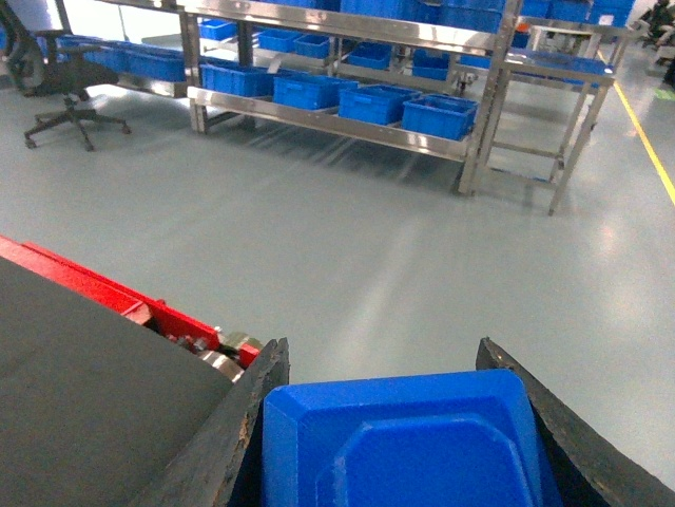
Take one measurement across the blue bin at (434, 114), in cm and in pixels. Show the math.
True size ≈ 40.4 cm
Edge pixels: (404, 109), (473, 121)
Size in the image = √((473 − 404)² + (121 − 109)²) = 70 px
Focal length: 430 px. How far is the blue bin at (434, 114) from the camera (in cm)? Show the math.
Distance = focal length × true size ÷ size in the image = 430 × 40.4 ÷ 70 = 248.2 cm
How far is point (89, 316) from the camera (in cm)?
47.1
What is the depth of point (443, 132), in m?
2.372
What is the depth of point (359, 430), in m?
0.063
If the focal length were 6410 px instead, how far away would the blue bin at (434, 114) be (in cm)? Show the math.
Distance = focal length × true size ÷ size in the image = 6410 × 40.4 ÷ 70 = 3699.5 cm
